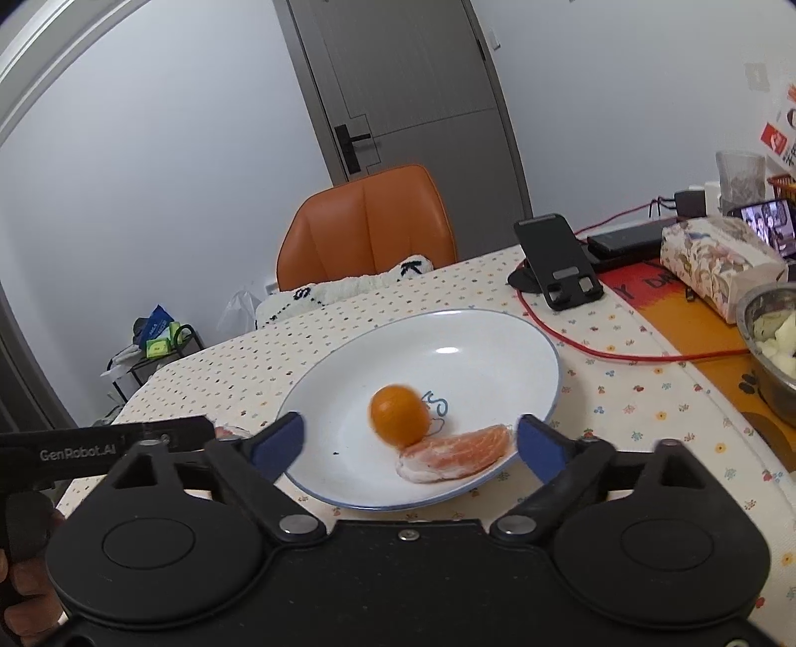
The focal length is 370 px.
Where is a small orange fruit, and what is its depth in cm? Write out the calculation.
Position in the image: (399, 414)
Endpoints: (375, 432), (422, 400)
Apparent span = √((422 − 375)² + (432 − 400)²) = 57 px
Physical span ≈ 3.7 cm
Depth = focal length × physical span ÷ apparent span = 370 × 3.7 ÷ 57 = 24.0 cm
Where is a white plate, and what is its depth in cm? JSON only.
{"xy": [498, 344], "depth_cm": 28.6}
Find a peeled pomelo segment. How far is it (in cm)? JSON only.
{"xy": [455, 456], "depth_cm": 19.6}
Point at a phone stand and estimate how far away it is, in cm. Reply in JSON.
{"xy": [560, 259], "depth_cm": 36.5}
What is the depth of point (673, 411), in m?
0.191
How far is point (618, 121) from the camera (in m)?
0.798
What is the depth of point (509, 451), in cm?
19.9
